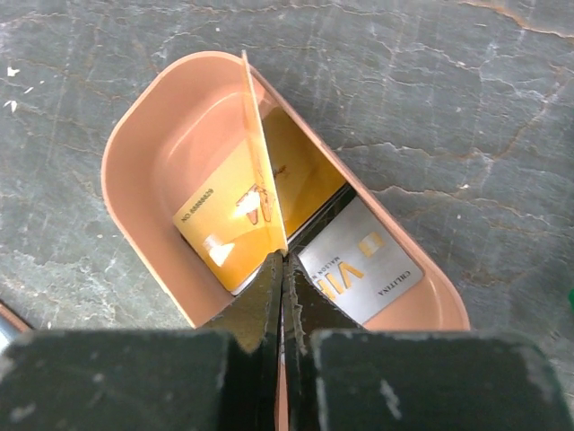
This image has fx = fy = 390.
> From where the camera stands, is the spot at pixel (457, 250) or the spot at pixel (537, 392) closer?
the spot at pixel (537, 392)
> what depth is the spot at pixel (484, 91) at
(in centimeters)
approximately 18.1cm
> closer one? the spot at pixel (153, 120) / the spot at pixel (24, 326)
the spot at pixel (153, 120)
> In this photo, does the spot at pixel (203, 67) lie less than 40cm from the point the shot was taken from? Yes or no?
yes
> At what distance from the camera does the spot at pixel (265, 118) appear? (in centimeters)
approximately 20.0cm
